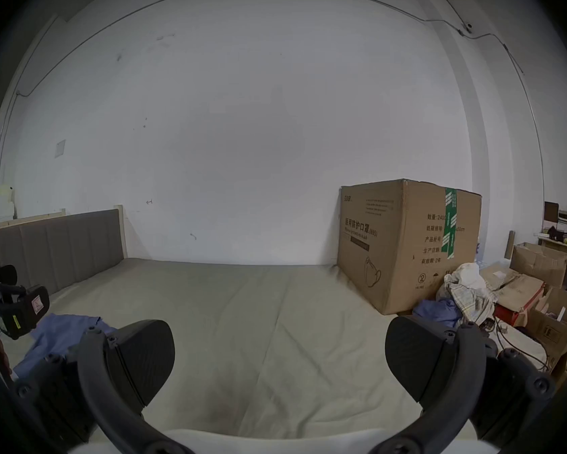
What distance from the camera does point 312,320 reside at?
0.61 m

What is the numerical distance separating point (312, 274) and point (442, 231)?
2.275 ft

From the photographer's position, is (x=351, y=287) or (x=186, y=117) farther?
(x=186, y=117)

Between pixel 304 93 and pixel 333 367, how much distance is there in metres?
1.39

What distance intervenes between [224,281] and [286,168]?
731 mm

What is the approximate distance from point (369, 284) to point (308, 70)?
1366 mm

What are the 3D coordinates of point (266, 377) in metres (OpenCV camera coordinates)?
(-0.040, 0.356, 0.361)

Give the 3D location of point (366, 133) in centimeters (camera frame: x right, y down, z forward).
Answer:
(55.6, -62.6, 110.8)

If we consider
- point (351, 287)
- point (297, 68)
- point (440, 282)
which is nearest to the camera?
point (440, 282)

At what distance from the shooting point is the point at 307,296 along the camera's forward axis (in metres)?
0.78

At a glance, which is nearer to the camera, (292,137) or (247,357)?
(247,357)

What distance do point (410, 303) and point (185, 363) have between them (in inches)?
31.18

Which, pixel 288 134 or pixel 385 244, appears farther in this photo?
pixel 288 134

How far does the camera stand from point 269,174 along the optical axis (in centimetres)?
112.2

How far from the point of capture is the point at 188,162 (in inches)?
42.35

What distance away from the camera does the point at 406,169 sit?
1.16 metres

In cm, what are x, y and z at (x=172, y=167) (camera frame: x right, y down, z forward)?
(-71.6, -38.8, 107.1)

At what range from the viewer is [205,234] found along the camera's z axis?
1149 millimetres

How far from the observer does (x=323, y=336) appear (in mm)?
518

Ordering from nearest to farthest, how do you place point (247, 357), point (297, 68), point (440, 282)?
point (247, 357)
point (440, 282)
point (297, 68)

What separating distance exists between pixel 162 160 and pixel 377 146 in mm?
1447

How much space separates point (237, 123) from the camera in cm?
106.0

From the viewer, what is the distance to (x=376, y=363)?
1.258 feet
